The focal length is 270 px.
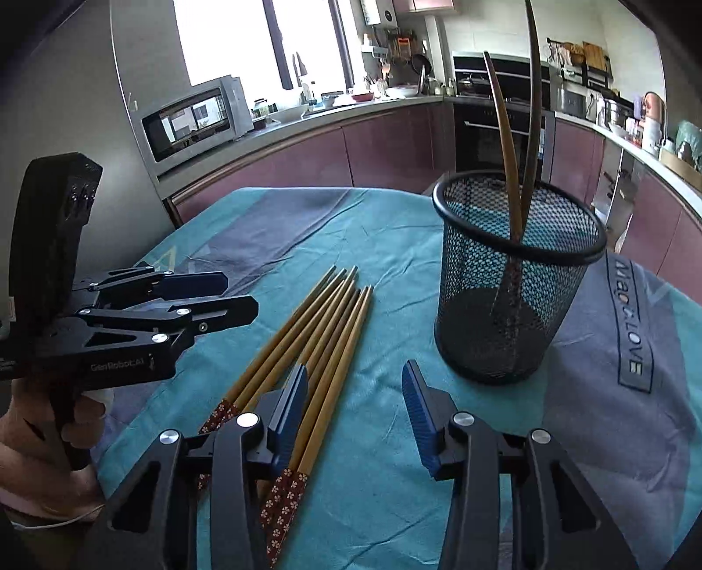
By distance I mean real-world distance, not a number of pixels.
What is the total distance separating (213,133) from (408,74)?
2.228 metres

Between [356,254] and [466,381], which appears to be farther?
[356,254]

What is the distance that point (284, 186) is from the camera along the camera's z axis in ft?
2.635

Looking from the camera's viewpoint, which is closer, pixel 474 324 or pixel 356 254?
pixel 474 324

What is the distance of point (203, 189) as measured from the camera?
57.7 centimetres

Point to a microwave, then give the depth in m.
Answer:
[193,121], 0.596 m

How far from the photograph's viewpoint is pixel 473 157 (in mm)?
1882

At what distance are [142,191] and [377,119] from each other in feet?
3.693

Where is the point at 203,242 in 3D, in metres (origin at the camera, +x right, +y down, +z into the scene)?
(-0.220, -0.089, 0.346)

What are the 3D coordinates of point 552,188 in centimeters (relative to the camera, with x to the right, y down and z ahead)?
(11.5, -6.6, 11.4)

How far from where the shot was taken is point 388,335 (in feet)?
0.594

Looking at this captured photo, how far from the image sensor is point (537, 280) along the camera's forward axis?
0.086 metres

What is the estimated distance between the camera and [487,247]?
0.287ft

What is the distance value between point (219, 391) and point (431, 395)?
148 mm

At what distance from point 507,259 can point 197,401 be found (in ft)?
0.677

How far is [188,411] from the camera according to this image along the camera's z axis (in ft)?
0.516

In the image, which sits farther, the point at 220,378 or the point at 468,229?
the point at 220,378

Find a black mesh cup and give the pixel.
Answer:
(518, 285)

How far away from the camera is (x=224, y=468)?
0.180 ft
